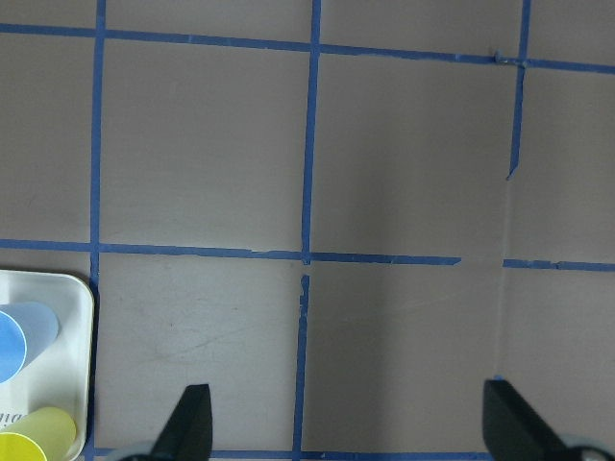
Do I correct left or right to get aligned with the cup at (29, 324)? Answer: left
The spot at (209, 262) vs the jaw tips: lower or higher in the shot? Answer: higher
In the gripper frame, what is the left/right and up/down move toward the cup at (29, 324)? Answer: 0.296m left and 0.067m down
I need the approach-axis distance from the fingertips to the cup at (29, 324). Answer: 0.277m
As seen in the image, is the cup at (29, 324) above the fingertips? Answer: yes
